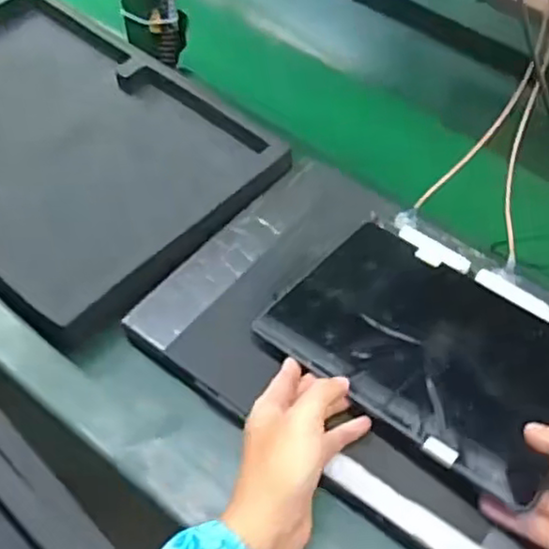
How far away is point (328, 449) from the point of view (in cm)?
50.4

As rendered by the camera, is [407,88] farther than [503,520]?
Yes

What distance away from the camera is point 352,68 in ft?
3.053

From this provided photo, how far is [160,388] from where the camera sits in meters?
0.569

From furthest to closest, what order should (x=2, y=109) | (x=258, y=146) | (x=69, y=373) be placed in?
1. (x=2, y=109)
2. (x=258, y=146)
3. (x=69, y=373)

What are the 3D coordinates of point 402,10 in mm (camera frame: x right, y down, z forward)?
(186, -376, 998)

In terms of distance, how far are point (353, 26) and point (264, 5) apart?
0.126m

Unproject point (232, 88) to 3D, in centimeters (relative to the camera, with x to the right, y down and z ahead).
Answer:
(-4.8, -22.2, 84.5)

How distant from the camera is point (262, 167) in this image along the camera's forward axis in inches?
26.73

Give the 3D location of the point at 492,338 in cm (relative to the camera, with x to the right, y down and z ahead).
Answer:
(18.1, 5.3, 54.9)

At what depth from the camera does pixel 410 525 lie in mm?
475

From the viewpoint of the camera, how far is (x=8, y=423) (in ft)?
1.835

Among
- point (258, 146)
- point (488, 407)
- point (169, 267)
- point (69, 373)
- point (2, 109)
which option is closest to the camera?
point (488, 407)

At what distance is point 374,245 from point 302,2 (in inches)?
19.36

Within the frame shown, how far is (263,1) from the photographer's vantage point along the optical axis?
0.931 metres

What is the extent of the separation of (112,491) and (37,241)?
8.99 inches

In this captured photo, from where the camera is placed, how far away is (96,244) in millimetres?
623

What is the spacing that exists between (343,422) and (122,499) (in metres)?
0.197

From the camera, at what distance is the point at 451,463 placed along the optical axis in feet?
1.537

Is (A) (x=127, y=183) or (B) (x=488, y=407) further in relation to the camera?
(A) (x=127, y=183)

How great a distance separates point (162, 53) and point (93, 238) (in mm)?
245

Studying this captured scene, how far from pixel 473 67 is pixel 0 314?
70.0cm
